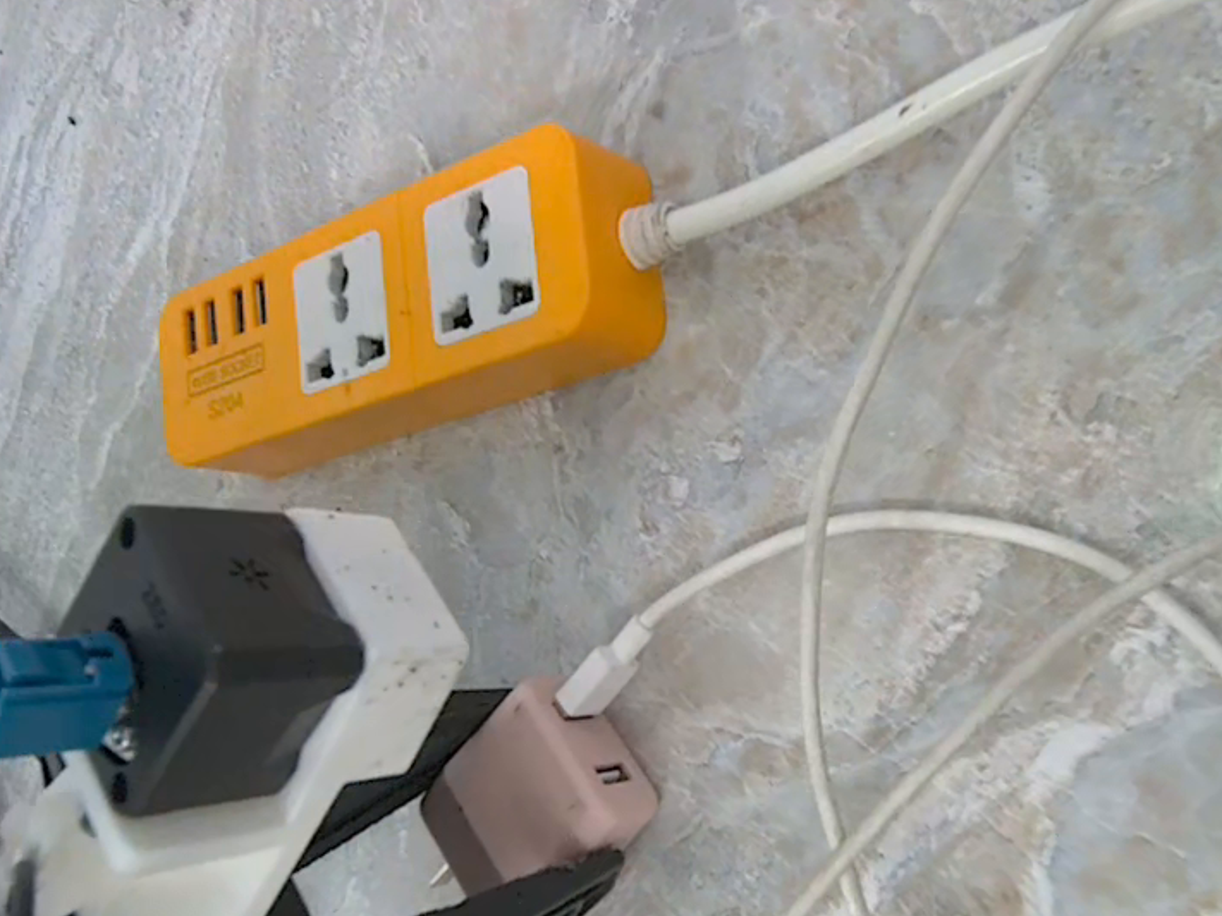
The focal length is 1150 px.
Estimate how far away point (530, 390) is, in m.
0.299
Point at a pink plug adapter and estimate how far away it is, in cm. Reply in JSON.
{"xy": [542, 791], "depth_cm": 26.7}
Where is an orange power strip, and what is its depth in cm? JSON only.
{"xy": [461, 298], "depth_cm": 28.1}
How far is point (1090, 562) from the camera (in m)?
0.225
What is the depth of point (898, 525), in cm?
25.1
